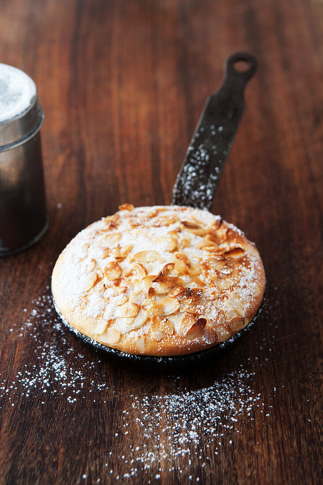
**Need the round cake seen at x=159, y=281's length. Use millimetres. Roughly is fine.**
113 mm.

